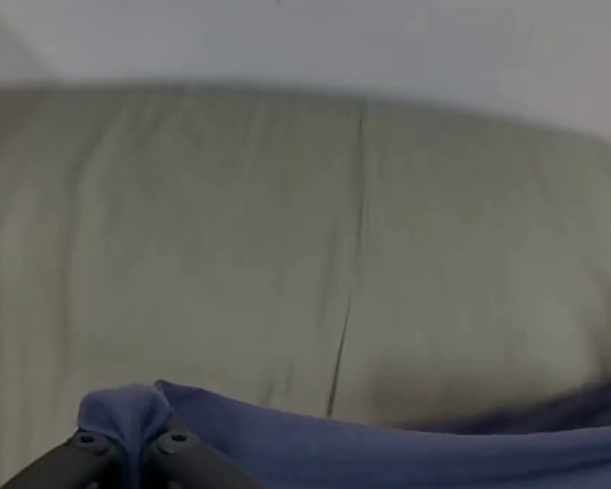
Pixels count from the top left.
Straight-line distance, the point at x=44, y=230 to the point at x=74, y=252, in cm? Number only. 4.7
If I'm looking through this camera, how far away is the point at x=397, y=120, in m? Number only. 0.620
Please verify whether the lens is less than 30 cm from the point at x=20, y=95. no
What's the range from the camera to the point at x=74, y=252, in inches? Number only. 13.7
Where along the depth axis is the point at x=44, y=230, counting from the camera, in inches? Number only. 14.2
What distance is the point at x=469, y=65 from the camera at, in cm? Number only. 68.4
